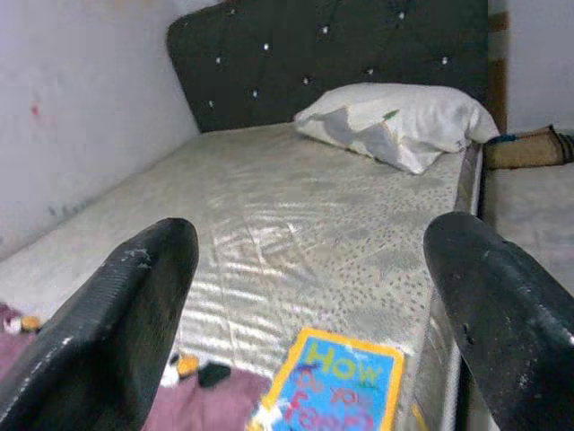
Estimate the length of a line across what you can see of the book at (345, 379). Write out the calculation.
Actual size ≈ 15.9 cm
Edge pixels: (273, 379), (401, 379)
Size in pixels = 401 − 273 = 128 px
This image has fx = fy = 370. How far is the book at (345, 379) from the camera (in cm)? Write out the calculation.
Distance = focal length × actual size ÷ size in pixels = 370 × 15.9 ÷ 128 = 46.0 cm
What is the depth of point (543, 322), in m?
0.058
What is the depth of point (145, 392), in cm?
7.2
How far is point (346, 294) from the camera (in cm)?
59.9
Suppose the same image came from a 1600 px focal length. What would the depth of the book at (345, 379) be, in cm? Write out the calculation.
Distance = focal length × actual size ÷ size in pixels = 1600 × 15.9 ÷ 128 = 198.8 cm
